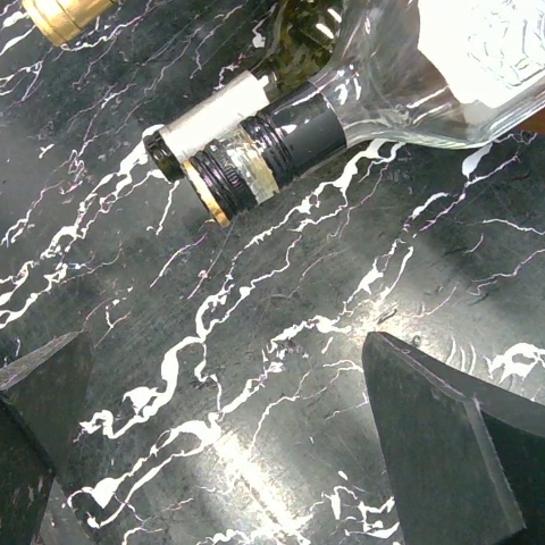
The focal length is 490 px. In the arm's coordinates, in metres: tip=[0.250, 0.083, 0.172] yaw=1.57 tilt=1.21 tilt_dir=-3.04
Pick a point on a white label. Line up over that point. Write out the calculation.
White label: at (494, 42)
Spot straight below the gripper: (294, 390)
Offset right in the picture ≈ 0.088 m
Offset up in the picture ≈ 0.085 m
Picture right, in the arm's axes = (cos(yaw), sin(yaw)) = (cos(1.57), sin(1.57)) = (0.001, 1.000)
Picture up, in the arm's axes = (-sin(yaw), cos(yaw)) = (-1.000, 0.001)
Move = offset right × picture right + offset up × picture up = 0.088 × (0.001, 1.000) + 0.085 × (-1.000, 0.001) = (-0.085, 0.088) m
New position = tip + move = (0.250, 0.083) + (-0.085, 0.088) = (0.165, 0.171) m
Length of the move = √((-0.085)² + 0.088²) = 0.122 m
Lined up already (within 0.02 m)? 0.122 ≥ 0.02, so no
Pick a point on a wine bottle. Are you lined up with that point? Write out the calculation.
Wine bottle: at (193, 125)
Spot straight below the gripper: (294, 390)
Offset right in the picture ≈ -0.034 m
Offset up in the picture ≈ 0.130 m
Picture right, in the arm's axes = (cos(yaw), sin(yaw)) = (cos(1.57), sin(1.57)) = (0.001, 1.000)
Picture up, in the arm's axes = (-sin(yaw), cos(yaw)) = (-1.000, 0.001)
Move = offset right × picture right + offset up × picture up = -0.034 × (0.001, 1.000) + 0.130 × (-1.000, 0.001) = (-0.130, -0.034) m
New position = tip + move = (0.250, 0.083) + (-0.130, -0.034) = (0.120, 0.049) m
Length of the move = √((-0.130)² + (-0.034)²) = 0.134 m
Lined up (within 0.02 m)? 0.134 ≥ 0.02, so no
